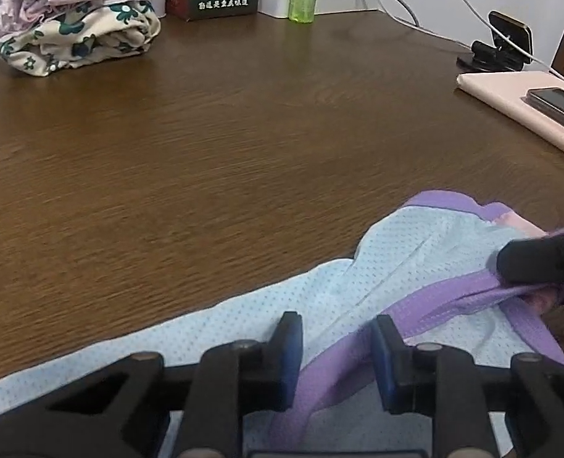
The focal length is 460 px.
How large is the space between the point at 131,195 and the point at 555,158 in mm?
321

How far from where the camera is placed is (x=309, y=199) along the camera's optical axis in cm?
25.0

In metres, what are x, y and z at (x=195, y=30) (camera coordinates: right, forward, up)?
(-0.104, 0.487, 0.226)

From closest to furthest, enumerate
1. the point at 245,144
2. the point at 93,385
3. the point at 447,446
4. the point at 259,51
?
the point at 447,446, the point at 93,385, the point at 245,144, the point at 259,51

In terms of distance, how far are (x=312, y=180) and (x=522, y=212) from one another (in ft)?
0.440

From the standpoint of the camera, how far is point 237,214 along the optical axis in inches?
9.21

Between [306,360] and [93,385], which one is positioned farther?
[306,360]

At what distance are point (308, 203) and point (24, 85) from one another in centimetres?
28.8

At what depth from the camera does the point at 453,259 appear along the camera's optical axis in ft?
0.619

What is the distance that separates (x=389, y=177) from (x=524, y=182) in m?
0.105

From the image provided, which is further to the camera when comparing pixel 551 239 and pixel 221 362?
pixel 551 239

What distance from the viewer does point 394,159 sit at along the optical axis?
0.294m

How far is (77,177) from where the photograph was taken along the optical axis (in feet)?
0.813

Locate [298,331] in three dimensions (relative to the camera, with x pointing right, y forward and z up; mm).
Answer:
(5, 139, -32)

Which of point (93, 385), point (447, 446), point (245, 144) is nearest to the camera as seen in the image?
point (447, 446)

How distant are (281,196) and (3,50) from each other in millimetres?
292

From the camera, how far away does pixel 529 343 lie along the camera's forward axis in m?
0.168

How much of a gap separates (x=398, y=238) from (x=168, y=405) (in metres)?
0.137

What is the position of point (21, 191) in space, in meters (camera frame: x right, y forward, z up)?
(-0.151, 0.233, 0.020)

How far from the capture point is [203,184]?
253mm

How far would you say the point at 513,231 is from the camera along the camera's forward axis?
0.199 meters

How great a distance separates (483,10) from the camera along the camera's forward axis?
84.1 cm

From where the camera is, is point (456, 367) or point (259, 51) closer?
point (456, 367)
